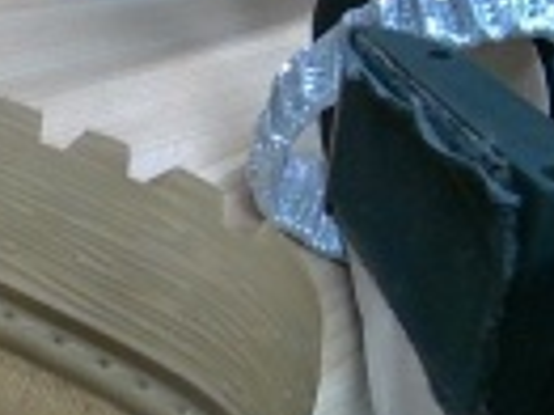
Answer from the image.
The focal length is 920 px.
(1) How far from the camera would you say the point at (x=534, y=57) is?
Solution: Estimated at 251 mm.
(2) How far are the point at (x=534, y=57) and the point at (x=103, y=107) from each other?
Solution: It comes to 127 mm.
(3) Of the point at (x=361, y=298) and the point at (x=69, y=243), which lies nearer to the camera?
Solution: The point at (x=69, y=243) is closer.
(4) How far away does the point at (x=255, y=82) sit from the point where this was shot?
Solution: The point at (x=255, y=82) sits about 333 mm away.
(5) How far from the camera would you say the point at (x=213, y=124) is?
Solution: I'd estimate 310 mm.
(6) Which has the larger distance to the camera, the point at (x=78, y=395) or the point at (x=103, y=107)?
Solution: The more distant is the point at (x=103, y=107).
